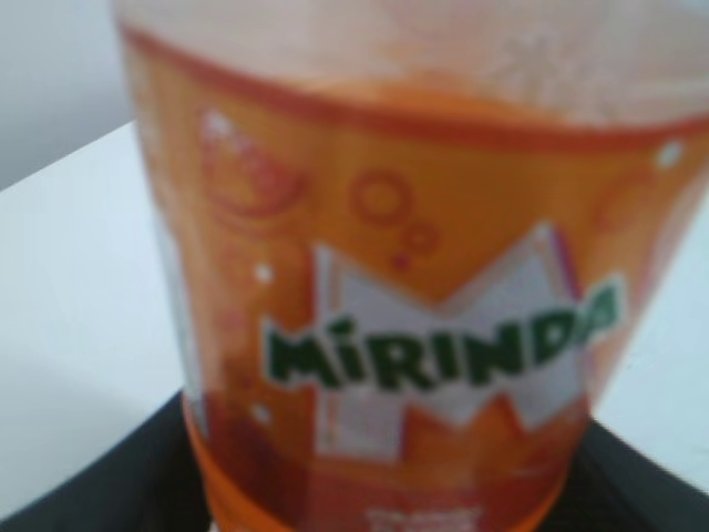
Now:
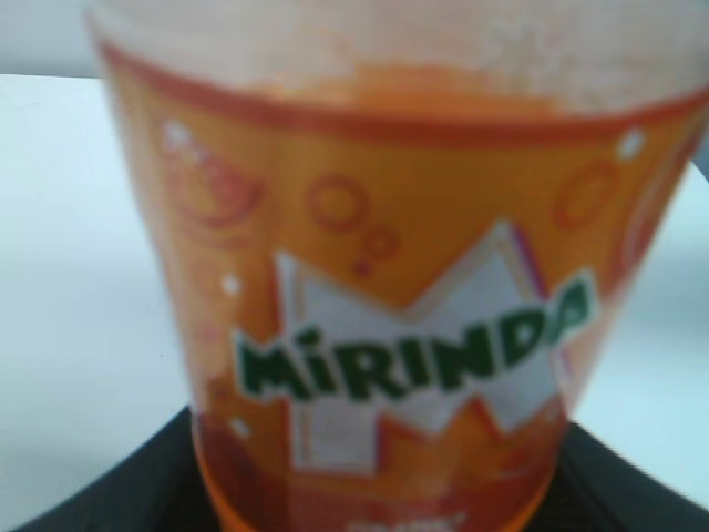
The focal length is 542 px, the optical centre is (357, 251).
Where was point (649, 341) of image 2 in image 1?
out of view
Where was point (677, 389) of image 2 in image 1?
out of view
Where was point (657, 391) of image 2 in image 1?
out of view
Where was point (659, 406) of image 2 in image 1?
out of view
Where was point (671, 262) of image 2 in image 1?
out of view
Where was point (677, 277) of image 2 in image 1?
out of view
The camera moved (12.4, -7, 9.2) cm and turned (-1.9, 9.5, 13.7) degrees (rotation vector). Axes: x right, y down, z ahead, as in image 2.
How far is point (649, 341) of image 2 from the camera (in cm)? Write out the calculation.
In image 1: out of view, so can't triangulate
Depth ≈ 25.4 cm
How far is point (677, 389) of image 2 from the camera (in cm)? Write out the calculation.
In image 1: out of view, so can't triangulate
Depth ≈ 23.5 cm
